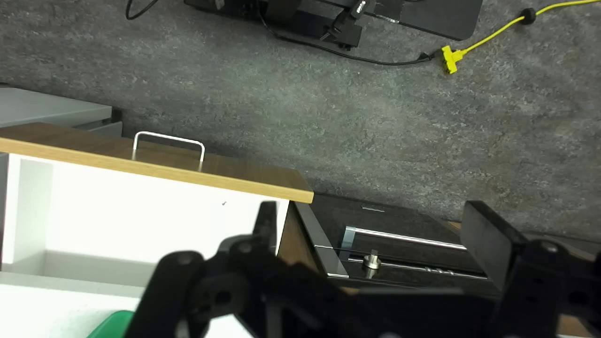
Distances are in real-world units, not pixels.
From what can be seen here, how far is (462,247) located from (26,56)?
4.805 feet

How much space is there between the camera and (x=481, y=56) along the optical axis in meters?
1.41

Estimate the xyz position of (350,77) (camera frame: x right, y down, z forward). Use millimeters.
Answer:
(191, -362, 1355)

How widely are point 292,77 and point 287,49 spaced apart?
0.331 feet

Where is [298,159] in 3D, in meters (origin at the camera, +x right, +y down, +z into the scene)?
(-0.013, -0.040, 1.396)

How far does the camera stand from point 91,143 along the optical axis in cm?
51.1

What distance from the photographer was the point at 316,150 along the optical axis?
4.589 feet

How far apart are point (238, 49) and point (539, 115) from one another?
1.31m

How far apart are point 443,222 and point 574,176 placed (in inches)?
32.21

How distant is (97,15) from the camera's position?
114.8cm

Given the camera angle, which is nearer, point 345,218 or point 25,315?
point 25,315

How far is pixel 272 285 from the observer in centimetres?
9.2

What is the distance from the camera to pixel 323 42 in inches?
51.49

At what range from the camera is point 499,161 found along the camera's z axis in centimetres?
153.2

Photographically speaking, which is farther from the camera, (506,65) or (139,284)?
(506,65)

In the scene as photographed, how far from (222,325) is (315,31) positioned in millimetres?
1041

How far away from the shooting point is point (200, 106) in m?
1.28

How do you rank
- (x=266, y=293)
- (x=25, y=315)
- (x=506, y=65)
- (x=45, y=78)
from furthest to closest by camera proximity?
(x=506, y=65) > (x=45, y=78) > (x=25, y=315) > (x=266, y=293)

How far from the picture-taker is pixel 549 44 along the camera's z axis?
1441 millimetres

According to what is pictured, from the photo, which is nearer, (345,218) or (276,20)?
(345,218)

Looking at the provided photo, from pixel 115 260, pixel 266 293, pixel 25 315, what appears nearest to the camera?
pixel 266 293

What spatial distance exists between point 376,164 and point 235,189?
1.04 m

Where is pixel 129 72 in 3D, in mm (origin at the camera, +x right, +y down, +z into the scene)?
(-603, -341, 1209)
